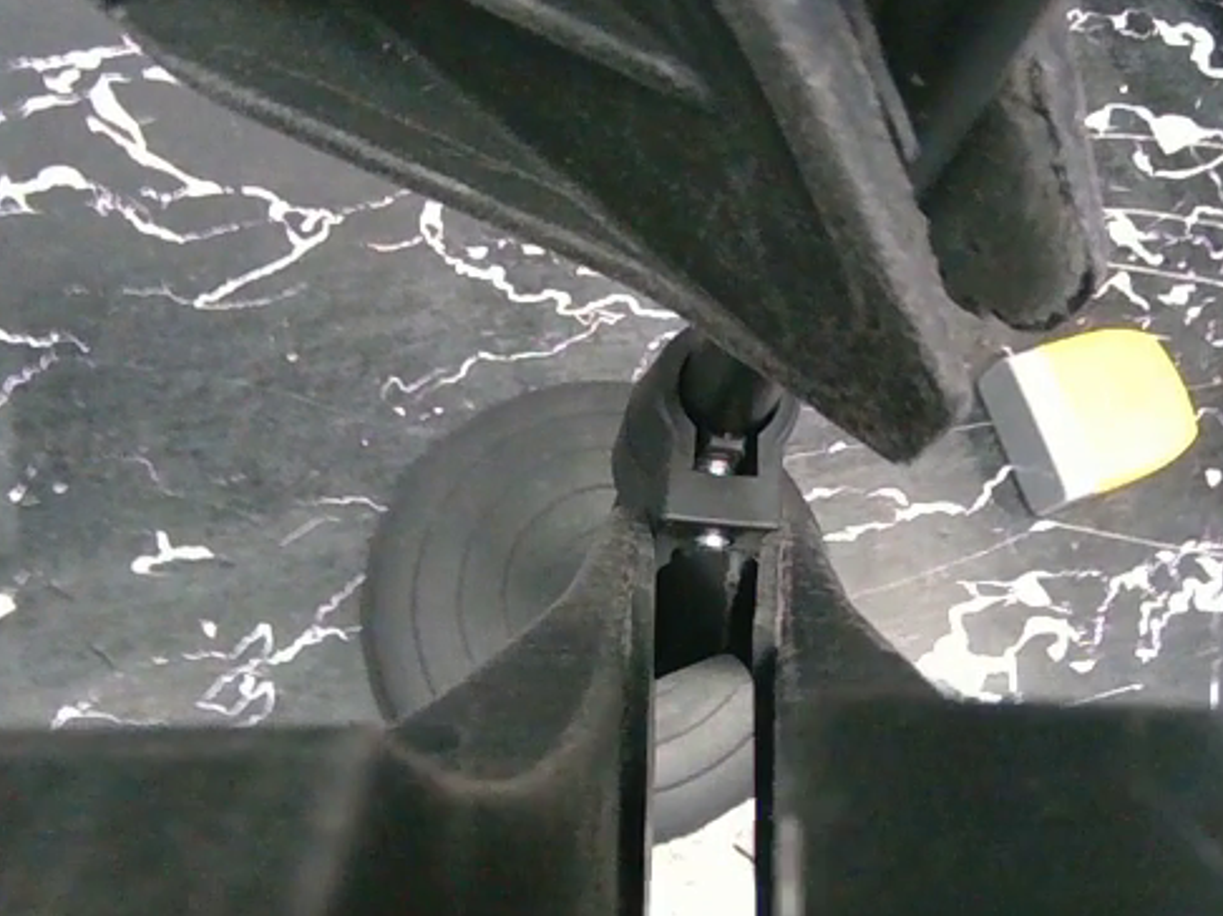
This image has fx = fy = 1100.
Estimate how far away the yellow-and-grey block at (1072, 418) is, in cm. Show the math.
Real size ≈ 5.5 cm
Opposite edges: (1001, 445), (1180, 378)
Size in the image = √((1180 − 1001)² + (445 − 378)²) = 191 px
Distance = focal length × real size ÷ size in the image = 1100 × 5.5 ÷ 191 = 31.7 cm
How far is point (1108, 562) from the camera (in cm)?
30.9
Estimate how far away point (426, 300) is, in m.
0.284
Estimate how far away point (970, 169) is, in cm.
9.3
